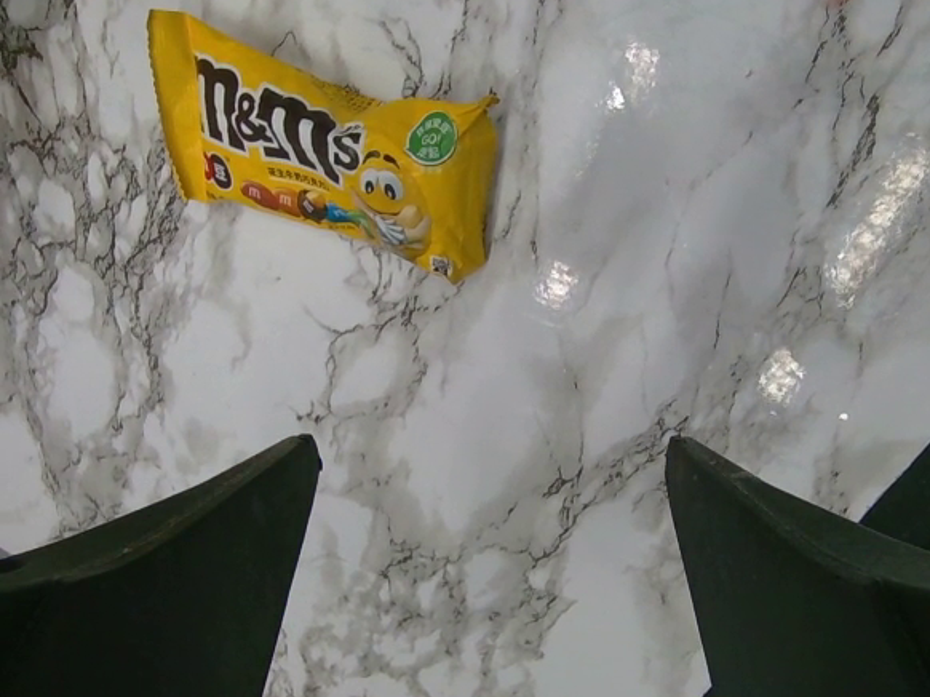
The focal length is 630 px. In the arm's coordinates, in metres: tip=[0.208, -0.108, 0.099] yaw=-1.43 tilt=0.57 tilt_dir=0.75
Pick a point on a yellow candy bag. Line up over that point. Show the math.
Yellow candy bag: pixel (395, 175)
Spot straight below the gripper: (582, 328)
Gap right in the picture ≈ -0.051 m
Gap up in the picture ≈ 0.055 m
Picture right, in the arm's axes = (cos(yaw), sin(yaw)) = (cos(-1.43), sin(-1.43)) = (0.140, -0.990)
Picture up, in the arm's axes = (-sin(yaw), cos(yaw)) = (0.990, 0.140)
Move = gap right × picture right + gap up × picture up = -0.051 × (0.140, -0.990) + 0.055 × (0.990, 0.140) = (0.047, 0.058) m
Goal = tip + move = (0.208, -0.108) + (0.047, 0.058) = (0.255, -0.050) m
Distance to move = √(0.047² + 0.058²) = 0.075 m
Already lined up (within 0.02 m)? 0.075 ≥ 0.02, so no
